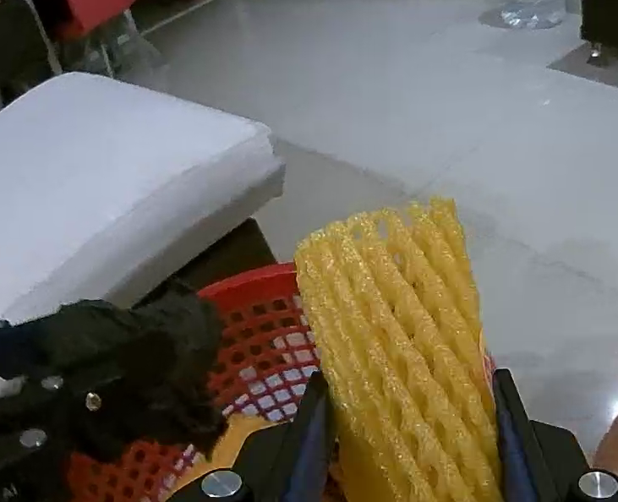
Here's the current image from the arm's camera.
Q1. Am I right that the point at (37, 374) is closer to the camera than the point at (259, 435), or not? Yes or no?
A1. No

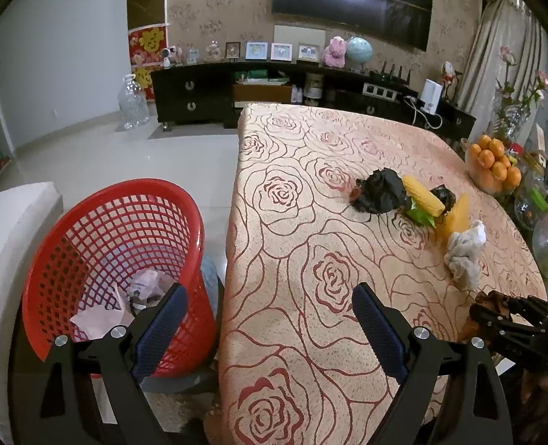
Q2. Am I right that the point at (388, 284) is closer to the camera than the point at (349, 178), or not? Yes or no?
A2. Yes

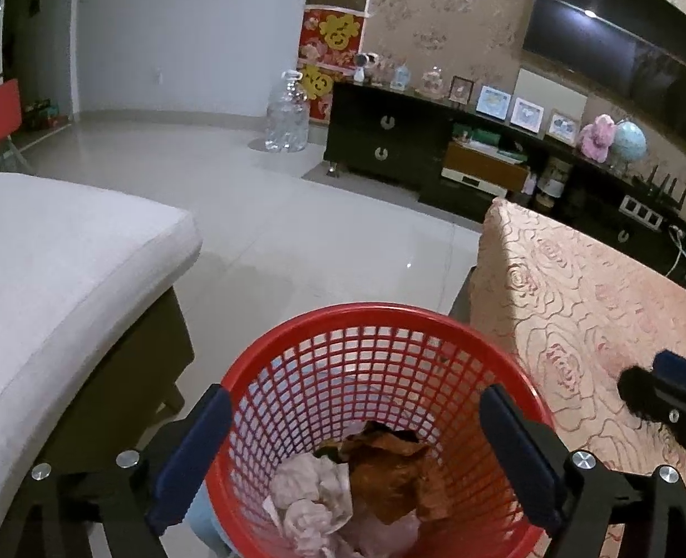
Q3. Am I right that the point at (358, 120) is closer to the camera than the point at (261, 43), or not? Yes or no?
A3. Yes

